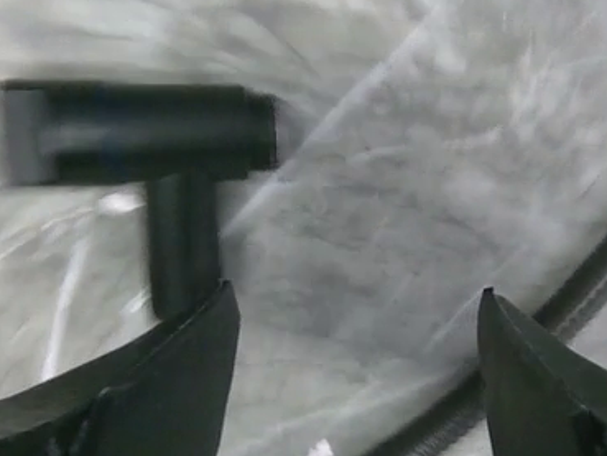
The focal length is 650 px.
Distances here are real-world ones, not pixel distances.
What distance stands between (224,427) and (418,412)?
2.57 inches

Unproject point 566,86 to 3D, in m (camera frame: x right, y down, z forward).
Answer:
(0.079, -0.042, 0.186)

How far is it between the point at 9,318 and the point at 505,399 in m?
0.138

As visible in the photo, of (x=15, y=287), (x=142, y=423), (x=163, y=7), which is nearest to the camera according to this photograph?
(x=142, y=423)

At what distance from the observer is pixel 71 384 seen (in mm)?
97

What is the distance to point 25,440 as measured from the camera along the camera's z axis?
0.071 m

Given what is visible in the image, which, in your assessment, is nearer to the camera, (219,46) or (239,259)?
(219,46)

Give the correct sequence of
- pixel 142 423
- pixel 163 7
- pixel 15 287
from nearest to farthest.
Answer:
pixel 142 423 → pixel 163 7 → pixel 15 287

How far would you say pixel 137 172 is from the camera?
15.5 cm

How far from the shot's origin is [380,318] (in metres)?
0.204

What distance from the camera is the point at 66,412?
8.4cm

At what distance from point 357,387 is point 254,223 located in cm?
6.7

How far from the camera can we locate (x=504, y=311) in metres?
0.127

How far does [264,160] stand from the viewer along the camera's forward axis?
6.51 inches

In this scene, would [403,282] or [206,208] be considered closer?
[206,208]

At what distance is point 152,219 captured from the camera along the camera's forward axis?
0.558 ft

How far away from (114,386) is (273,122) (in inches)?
3.48

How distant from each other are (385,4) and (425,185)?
0.053 metres

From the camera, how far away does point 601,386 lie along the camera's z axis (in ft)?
0.286

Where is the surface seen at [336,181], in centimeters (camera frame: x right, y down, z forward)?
(1.0, -1.3, 18.6)

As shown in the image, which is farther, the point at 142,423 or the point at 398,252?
the point at 398,252

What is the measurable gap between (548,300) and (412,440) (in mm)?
66

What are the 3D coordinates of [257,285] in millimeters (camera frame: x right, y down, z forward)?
(-13, 17, 194)
